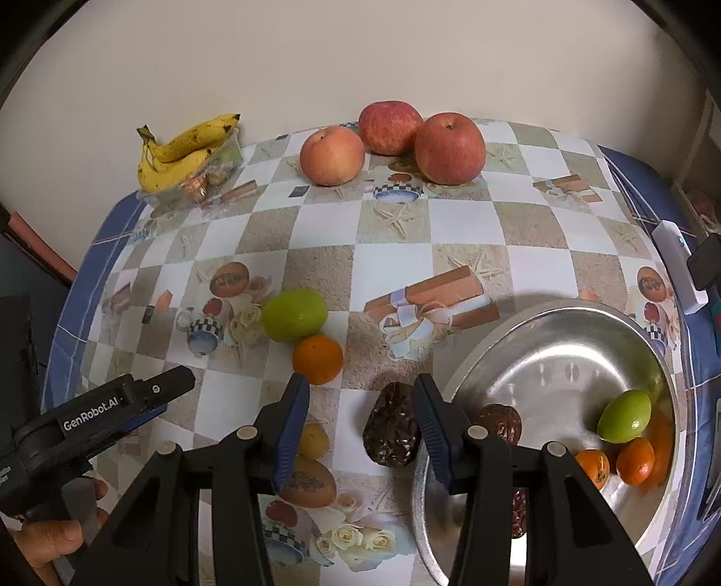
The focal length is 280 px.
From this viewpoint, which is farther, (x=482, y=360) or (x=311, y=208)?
(x=311, y=208)

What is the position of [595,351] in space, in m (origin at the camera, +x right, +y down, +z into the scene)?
(0.189, 0.033, 0.160)

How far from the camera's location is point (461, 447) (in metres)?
0.072

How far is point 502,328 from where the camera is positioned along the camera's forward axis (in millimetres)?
161

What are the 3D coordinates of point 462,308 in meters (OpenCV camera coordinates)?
(0.079, -0.002, 0.202)

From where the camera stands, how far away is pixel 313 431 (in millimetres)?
171

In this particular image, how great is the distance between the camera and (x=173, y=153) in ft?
1.014

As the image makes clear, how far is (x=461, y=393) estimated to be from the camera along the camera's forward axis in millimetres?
155

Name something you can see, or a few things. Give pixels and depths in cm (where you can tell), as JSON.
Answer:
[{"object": "small orange", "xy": [317, 359], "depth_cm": 18.3}, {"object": "green apple", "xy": [294, 314], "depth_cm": 19.3}, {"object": "round shiny metal bowl", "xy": [541, 343], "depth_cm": 17.0}, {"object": "clear plastic tray", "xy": [225, 156]}, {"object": "checkered printed tablecloth", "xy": [397, 226], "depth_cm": 24.3}, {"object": "dark wrinkled date", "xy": [391, 431], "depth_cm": 15.3}]

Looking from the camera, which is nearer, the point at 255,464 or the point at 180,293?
the point at 255,464

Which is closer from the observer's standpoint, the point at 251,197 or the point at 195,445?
the point at 195,445

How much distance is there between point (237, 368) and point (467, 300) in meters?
0.200

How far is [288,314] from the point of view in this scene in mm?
193

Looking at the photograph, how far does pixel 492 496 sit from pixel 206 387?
0.794 feet

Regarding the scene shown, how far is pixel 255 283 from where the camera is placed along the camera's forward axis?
25.3 centimetres

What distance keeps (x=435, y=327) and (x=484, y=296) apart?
0.153 feet

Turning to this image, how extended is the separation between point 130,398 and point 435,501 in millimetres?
178

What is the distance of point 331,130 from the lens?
249 millimetres
